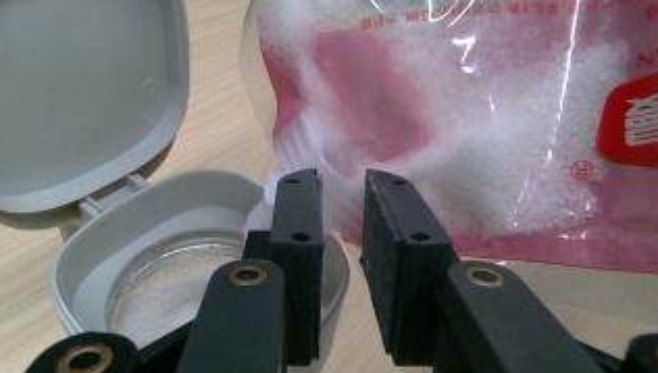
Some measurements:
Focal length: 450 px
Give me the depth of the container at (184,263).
15.7cm from the camera.

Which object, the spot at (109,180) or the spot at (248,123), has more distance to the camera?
The spot at (248,123), by depth.

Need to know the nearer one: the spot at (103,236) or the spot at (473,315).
The spot at (473,315), it seems.

